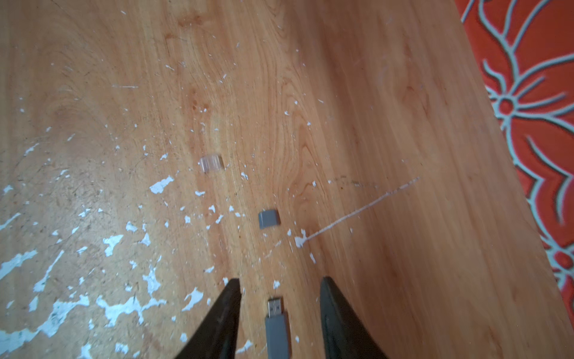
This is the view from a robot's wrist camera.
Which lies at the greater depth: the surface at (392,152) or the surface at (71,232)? The surface at (392,152).
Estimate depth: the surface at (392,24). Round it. 30 centimetres.
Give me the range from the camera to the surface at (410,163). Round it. 26 centimetres.
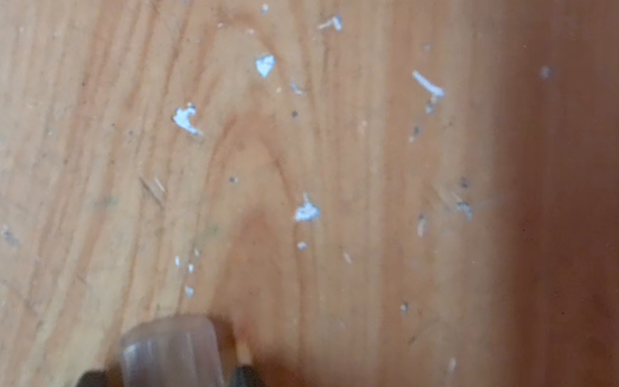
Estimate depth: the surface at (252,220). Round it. 10 centimetres.
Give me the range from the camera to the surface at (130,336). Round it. 10 centimetres.
